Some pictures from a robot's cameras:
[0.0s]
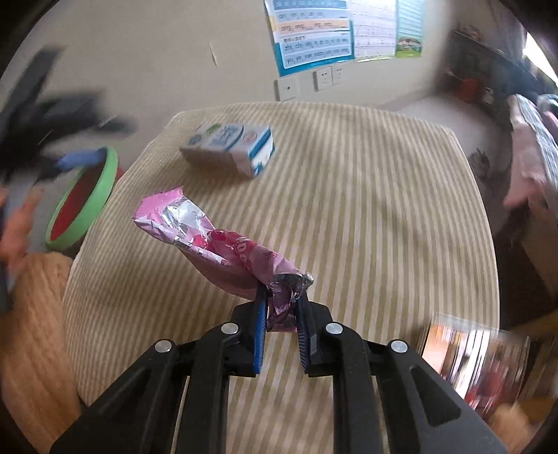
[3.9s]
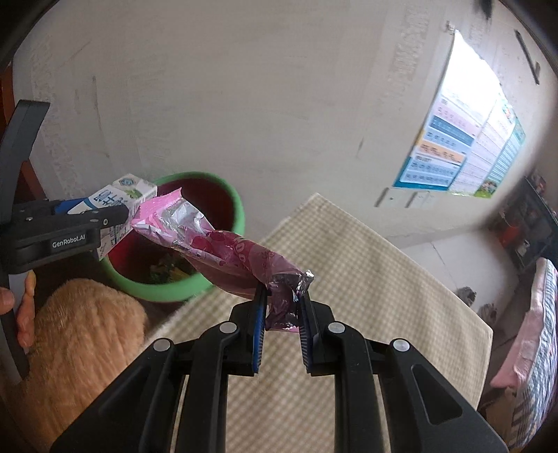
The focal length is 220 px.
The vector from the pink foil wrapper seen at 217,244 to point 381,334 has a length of 265 mm.
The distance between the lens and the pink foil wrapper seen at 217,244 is 129 mm.
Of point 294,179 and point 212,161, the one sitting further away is point 294,179.
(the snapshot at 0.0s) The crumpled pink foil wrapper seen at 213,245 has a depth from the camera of 129 mm.
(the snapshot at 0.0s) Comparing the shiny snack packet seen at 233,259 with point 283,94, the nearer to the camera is the shiny snack packet seen at 233,259.
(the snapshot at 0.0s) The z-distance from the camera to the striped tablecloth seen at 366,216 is 182 mm.
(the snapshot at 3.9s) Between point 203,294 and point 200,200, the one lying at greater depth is point 200,200.
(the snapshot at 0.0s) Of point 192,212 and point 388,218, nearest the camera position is point 192,212.
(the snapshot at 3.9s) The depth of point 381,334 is 259 mm.
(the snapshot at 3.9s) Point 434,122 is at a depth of 442 mm.
